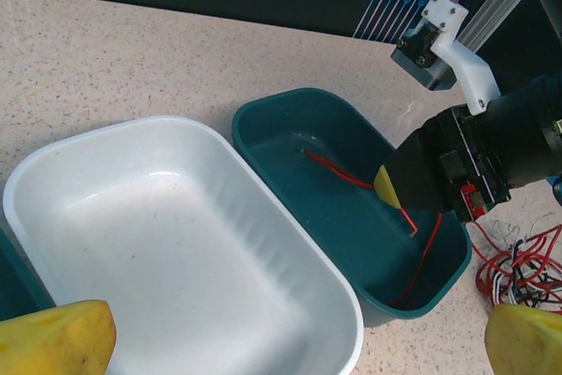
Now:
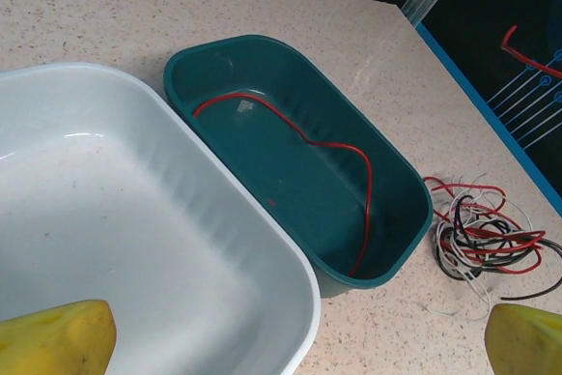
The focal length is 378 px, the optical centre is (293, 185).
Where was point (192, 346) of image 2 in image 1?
[248, 361]
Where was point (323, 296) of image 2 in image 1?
[366, 324]
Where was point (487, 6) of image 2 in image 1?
[530, 52]
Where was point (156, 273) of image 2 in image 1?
[219, 294]
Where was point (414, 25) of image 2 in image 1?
hidden
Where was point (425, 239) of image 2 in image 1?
[464, 277]
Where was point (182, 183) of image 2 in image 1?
[244, 217]
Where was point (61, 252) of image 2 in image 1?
[143, 272]
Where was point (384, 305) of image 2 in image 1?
[424, 339]
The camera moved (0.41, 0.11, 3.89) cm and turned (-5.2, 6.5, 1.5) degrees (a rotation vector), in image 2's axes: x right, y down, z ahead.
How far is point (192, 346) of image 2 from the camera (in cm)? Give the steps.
Same point in image 1: (248, 361)
Lens distortion: small
With the camera's turn undone = (248, 361) rotated by (5.2, -6.5, -1.5) degrees = (210, 325)
Shift in y = 325 - 346 = -21 px
Pixels from centre = 325 - 185 = 140 px
Depth = (focal length * move down - pixels from centre * move ahead) / shift = (378 * 0.11 - 140 * 3.89) / (-21) = (41.58 - 544.6) / (-21) = -503.02 / (-21) = 24.0 cm
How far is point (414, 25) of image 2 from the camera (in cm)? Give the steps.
Same point in image 1: hidden, so can't triangulate
Estimated depth ≈ 78.1 cm
